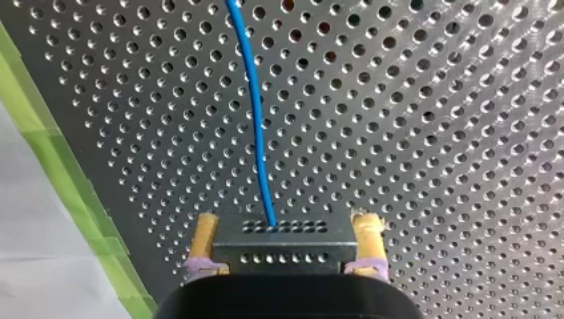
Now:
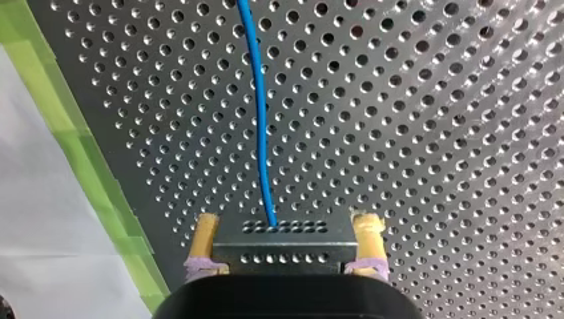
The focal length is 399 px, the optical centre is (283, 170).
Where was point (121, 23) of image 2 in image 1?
[87, 20]
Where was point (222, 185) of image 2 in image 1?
[196, 184]
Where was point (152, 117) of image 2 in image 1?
[122, 116]
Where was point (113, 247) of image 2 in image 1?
[89, 249]
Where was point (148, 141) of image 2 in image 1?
[119, 140]
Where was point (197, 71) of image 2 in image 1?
[166, 68]
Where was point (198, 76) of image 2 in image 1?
[168, 74]
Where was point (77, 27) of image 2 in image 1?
[42, 24]
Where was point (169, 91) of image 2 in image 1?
[138, 89]
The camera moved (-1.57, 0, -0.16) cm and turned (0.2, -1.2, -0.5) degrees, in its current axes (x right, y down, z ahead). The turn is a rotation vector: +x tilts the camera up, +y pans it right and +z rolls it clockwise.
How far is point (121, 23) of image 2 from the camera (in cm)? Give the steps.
Same point in image 1: (87, 20)
Lens distortion: small
Without the rotation = (87, 20) rotated by (-0.2, 1.2, 0.5) degrees = (99, 21)
Disparity in x = 99 - 121 = -22 px
Pixels from centre = 99 - 283 = -184 px
Depth = (focal length · move right - pixels from centre · move ahead) / disparity = (399 · (-1.57) - (-184) · (-0.16)) / (-22) = (-626.43 - 29.44) / (-22) = -655.87 / (-22) = 29.8 cm
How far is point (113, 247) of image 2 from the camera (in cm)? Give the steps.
Same point in image 1: (89, 249)
Lens distortion: small
Without the rotation = (89, 249) rotated by (-0.2, 1.2, 0.5) degrees = (98, 248)
Disparity in x = 98 - 113 = -15 px
Pixels from centre = 98 - 283 = -185 px
Depth = (focal length · move right - pixels from centre · move ahead) / disparity = (399 · (-1.57) - (-185) · (-0.16)) / (-15) = (-626.43 - 29.6) / (-15) = -656.03 / (-15) = 43.7 cm
